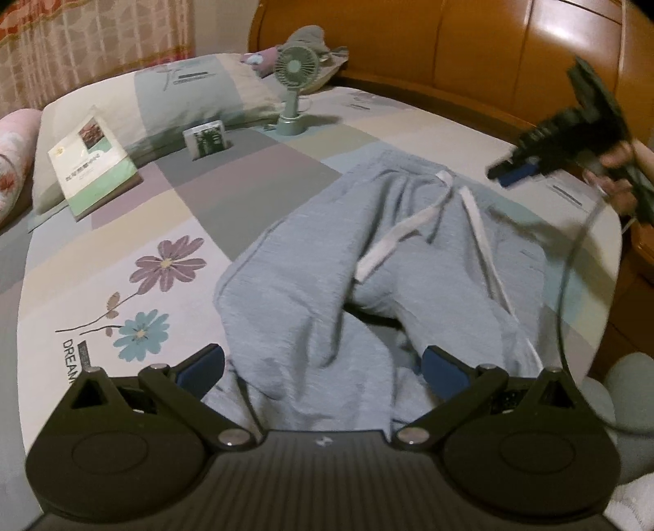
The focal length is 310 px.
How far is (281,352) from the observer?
0.197 meters

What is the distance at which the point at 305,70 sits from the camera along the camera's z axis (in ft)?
1.756

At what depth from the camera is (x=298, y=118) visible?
24.01 inches

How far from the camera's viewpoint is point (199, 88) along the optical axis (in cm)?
58.1

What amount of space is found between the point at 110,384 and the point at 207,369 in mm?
51

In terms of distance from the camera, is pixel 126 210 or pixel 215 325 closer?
pixel 215 325

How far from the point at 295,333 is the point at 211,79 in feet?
2.259

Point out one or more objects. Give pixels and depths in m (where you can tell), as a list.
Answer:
- small green fan (294, 82): 0.555 m
- patchwork bedsheet (123, 229): 0.412 m
- grey-blue sweatpants (368, 253)
- small printed box (207, 141): 0.544 m
- book (96, 157): 0.479 m

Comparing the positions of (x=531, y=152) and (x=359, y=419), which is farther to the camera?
(x=531, y=152)

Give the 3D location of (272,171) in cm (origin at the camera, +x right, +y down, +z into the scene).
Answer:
(-8.3, -17.5, 49.8)

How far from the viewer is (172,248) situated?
1.227 feet

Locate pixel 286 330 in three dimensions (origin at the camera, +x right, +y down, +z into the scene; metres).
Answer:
(-0.024, 0.040, 0.212)

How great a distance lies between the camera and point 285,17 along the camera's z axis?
3.301 ft

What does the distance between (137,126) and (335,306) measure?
2.049ft

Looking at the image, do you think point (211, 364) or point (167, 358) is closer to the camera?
point (211, 364)

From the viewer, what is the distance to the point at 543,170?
252mm

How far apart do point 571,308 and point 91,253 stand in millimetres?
675

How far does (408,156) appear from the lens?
52.6cm
